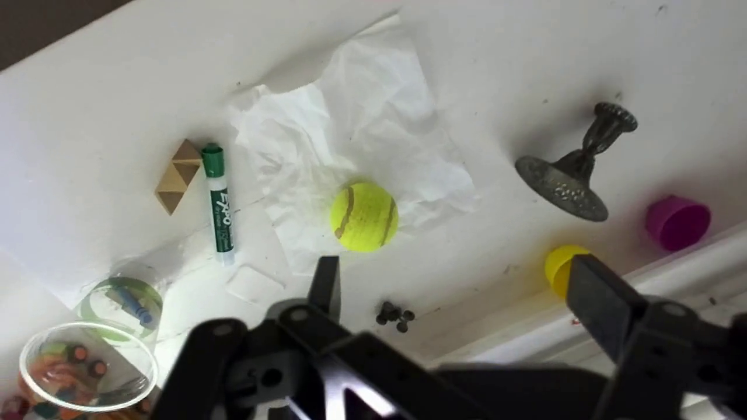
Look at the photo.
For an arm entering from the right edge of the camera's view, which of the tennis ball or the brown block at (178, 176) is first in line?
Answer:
the tennis ball
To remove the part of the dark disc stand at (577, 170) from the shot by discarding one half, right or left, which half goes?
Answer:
right
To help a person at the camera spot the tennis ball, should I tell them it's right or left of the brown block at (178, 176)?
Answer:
right
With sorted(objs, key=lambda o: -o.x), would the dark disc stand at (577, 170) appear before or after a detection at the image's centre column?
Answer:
before
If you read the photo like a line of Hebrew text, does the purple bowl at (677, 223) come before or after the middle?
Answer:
before
